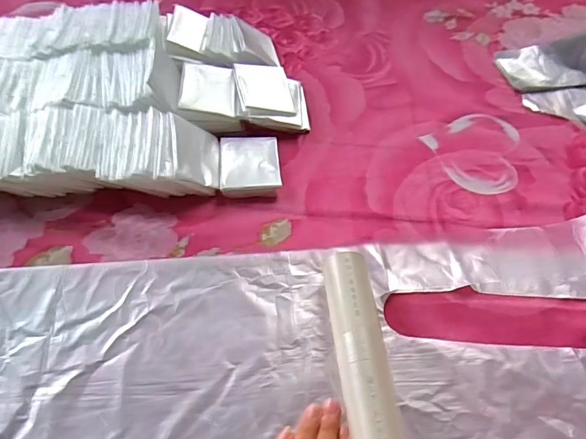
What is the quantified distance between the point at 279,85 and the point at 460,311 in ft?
1.085

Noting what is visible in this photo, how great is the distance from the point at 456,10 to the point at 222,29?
1.179ft

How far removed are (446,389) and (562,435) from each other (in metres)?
0.087

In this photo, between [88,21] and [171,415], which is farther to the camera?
[88,21]

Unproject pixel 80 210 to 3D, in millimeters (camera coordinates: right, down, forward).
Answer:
(-210, -8, 444)

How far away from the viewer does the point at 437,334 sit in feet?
1.258

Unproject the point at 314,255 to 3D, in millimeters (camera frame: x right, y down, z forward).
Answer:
(21, 34, 424)

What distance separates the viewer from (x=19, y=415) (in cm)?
33.2

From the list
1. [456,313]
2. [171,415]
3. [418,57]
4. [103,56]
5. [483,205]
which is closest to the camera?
[171,415]

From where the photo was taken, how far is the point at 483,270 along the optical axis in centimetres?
40.1

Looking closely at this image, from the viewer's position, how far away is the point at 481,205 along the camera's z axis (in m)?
0.466

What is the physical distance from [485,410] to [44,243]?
415 mm

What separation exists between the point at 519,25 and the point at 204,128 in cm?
49.8

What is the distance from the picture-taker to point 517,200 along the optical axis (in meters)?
0.469

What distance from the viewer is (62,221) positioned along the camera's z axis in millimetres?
436

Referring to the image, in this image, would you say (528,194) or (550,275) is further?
(528,194)

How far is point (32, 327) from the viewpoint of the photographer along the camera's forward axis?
373 mm

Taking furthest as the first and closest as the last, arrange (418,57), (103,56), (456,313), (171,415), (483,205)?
(418,57) > (103,56) > (483,205) > (456,313) > (171,415)

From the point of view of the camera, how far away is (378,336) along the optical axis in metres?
0.347

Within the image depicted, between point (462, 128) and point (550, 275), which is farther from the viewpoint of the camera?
point (462, 128)

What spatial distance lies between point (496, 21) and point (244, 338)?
0.598m

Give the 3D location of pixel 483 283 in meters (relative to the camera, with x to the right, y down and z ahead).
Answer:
(0.175, 0.059, 0.404)

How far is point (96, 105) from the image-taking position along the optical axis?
0.476 metres
